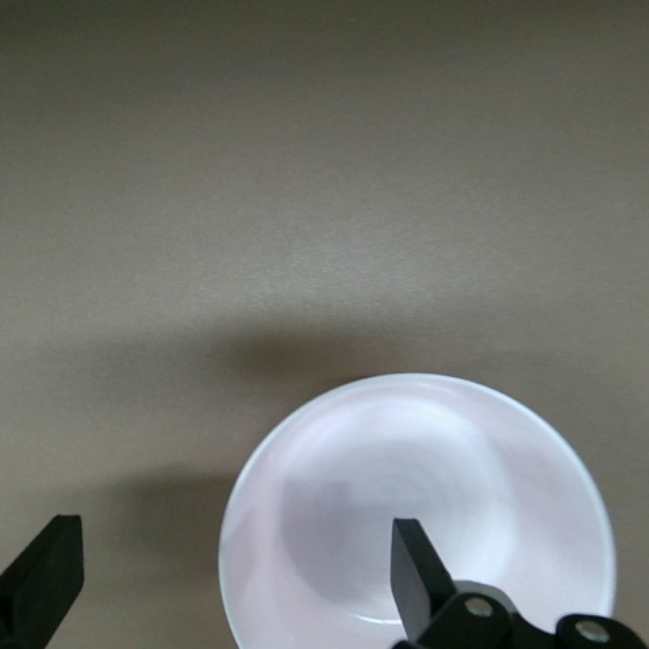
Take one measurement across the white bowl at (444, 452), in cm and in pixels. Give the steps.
True size ≈ 12.1 cm
Opposite edges: (222, 529), (595, 489)
Size in pixels = √((595 − 222)² + (529 − 489)²) = 375 px
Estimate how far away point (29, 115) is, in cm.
20.2
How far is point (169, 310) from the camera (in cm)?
20.1
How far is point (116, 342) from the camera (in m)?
0.20
